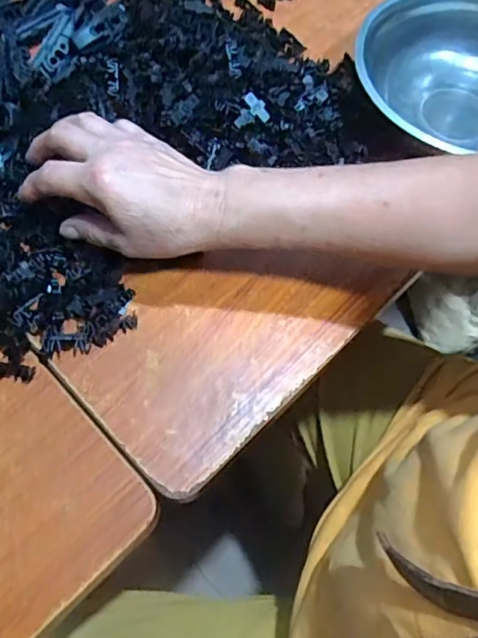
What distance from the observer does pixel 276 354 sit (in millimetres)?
405

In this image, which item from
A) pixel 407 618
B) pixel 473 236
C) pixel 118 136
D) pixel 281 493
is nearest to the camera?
pixel 407 618

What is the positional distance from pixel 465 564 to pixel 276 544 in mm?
673

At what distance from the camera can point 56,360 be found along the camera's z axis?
1.294 ft

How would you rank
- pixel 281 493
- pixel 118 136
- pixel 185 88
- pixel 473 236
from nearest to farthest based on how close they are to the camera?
pixel 473 236 → pixel 118 136 → pixel 185 88 → pixel 281 493

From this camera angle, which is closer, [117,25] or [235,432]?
[235,432]

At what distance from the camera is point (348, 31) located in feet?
1.80

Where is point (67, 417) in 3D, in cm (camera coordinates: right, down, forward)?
(-12.0, 6.7, 37.8)

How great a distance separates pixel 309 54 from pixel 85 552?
1.580ft

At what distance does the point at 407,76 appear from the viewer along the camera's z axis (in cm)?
51.9

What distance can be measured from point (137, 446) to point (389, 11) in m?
0.44

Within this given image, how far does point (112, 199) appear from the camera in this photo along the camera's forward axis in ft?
1.13

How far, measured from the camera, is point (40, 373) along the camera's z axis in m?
0.39

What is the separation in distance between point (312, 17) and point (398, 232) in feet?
1.10

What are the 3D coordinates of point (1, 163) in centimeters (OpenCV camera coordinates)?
(-19.0, -12.4, 42.5)

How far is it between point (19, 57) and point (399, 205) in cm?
35.8

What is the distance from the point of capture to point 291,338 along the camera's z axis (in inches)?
16.16

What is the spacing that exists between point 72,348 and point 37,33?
33.3cm

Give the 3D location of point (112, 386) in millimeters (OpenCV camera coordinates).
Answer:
(-91, 47, 388)

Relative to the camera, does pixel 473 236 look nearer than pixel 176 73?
Yes

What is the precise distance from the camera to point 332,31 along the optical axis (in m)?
0.55

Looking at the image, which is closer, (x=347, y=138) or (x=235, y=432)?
(x=235, y=432)

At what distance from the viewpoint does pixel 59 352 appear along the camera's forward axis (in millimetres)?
396
